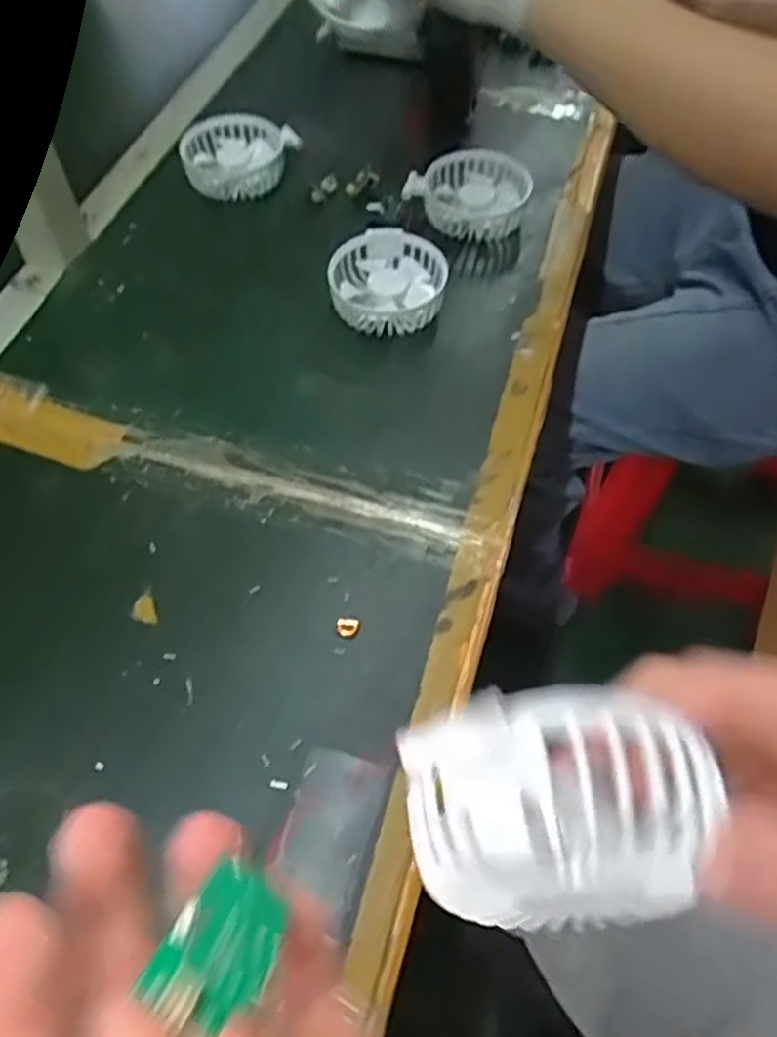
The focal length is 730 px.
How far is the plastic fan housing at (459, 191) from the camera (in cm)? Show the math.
Edges: (401, 194), (531, 194)
True size: about 11.4 cm
Apparent size = 531 - 401 = 130 px
Depth = focal length * true size / apparent size = 730 * 11.4 / 130 = 64.0 cm
